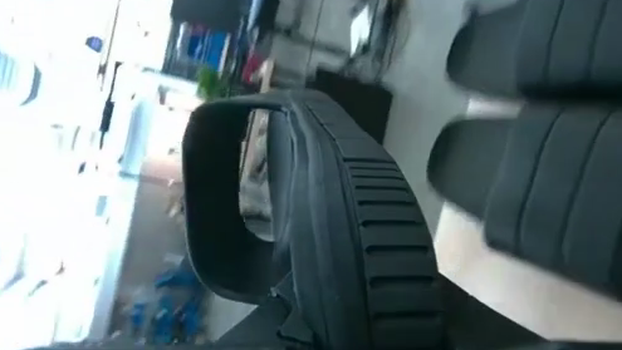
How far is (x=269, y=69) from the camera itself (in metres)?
2.75

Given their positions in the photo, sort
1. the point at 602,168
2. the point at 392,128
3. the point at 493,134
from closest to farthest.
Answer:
the point at 602,168 → the point at 493,134 → the point at 392,128

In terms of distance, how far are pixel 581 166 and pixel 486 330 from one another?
185mm

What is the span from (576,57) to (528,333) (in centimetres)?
22.4

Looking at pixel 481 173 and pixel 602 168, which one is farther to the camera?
pixel 481 173

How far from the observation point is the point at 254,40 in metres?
2.89

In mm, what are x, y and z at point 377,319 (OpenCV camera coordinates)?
(11, 24, 66)

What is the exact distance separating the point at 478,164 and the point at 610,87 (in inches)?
4.20

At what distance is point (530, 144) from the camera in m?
0.23

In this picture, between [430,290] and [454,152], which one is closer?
[430,290]

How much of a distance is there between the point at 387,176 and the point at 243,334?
0.134 ft

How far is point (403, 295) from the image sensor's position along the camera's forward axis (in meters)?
0.07

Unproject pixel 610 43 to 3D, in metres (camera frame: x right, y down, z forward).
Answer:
(0.159, -0.070, 0.214)

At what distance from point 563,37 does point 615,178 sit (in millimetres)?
94

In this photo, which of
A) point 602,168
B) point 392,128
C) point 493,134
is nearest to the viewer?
point 602,168

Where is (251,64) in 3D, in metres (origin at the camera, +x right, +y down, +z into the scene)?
(-0.421, -0.789, 2.955)

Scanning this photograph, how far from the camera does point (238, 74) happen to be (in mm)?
2916

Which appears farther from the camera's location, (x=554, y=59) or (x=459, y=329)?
(x=554, y=59)

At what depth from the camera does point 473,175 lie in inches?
12.37

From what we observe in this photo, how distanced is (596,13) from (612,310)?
0.17m

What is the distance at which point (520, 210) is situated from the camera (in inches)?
9.10

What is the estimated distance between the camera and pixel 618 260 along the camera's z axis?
188mm

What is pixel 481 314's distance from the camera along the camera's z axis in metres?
0.07
